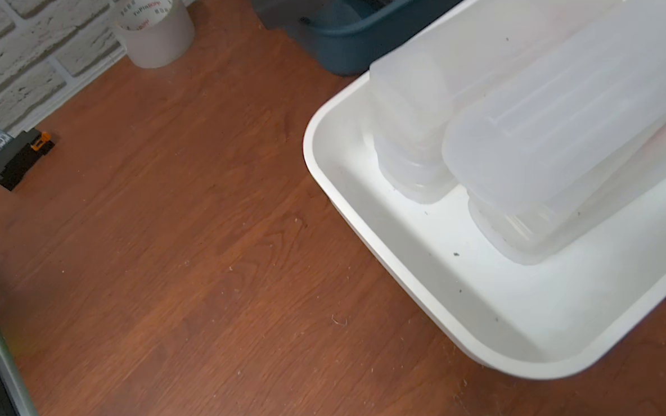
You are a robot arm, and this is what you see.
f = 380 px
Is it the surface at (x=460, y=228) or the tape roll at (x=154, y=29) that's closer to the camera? the surface at (x=460, y=228)
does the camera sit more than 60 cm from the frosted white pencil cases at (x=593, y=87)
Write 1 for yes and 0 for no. 0
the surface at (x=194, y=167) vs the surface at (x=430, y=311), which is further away the surface at (x=194, y=167)
